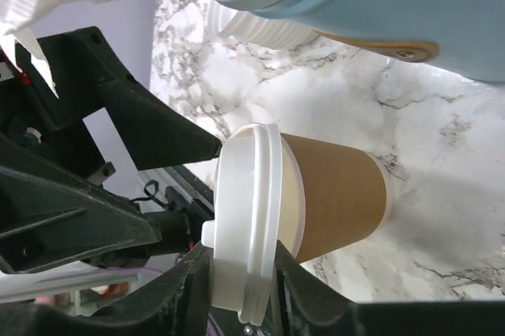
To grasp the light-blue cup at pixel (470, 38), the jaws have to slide right.
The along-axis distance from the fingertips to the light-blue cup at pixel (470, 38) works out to 2.5 centimetres.
